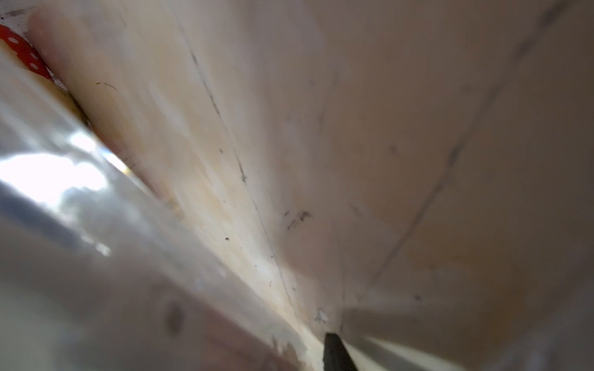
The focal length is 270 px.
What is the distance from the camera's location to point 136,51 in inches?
3.78

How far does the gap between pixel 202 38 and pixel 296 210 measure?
0.155ft

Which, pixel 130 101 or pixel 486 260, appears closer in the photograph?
pixel 486 260

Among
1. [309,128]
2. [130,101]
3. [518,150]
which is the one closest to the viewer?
[518,150]

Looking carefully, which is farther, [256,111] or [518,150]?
[256,111]

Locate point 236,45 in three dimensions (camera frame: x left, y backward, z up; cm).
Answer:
(1.3, -5.7, 2.7)

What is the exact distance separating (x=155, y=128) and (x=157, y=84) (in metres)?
0.044

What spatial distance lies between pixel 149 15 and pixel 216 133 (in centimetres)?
3.4

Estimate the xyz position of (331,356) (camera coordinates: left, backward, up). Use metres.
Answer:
(-0.011, -0.083, -0.051)

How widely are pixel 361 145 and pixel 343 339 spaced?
82 mm

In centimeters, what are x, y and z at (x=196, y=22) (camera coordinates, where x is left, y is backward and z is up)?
(2.3, -6.2, 3.5)

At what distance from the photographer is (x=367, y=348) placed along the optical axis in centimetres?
9.2

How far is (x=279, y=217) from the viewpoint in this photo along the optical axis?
0.292ft

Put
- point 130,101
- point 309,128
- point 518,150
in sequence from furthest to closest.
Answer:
point 130,101, point 309,128, point 518,150

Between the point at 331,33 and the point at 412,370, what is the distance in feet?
0.282

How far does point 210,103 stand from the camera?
7.7 centimetres

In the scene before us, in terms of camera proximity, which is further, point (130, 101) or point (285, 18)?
point (130, 101)

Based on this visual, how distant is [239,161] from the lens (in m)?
0.085

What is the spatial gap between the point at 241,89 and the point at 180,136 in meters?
0.060

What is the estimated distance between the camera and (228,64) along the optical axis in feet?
0.203

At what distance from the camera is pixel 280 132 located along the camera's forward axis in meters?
0.063

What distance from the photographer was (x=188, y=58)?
2.85 inches

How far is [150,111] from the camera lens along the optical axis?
12.5 centimetres
